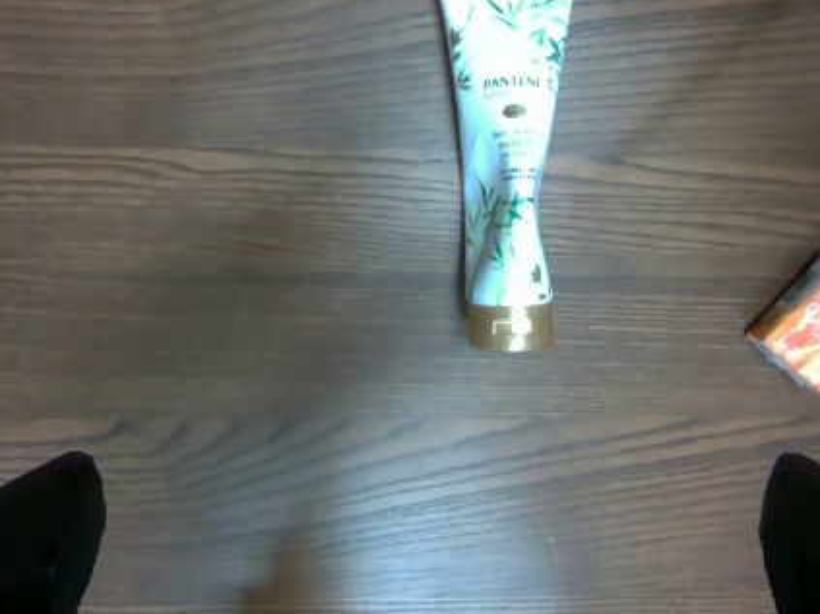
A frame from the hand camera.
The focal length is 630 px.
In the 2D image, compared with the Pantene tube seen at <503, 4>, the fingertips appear lower.
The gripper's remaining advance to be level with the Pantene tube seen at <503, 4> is 30.2 cm.
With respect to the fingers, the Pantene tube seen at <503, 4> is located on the right.
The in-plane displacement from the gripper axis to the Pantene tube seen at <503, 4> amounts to 4.6 cm to the right and 5.0 cm up.
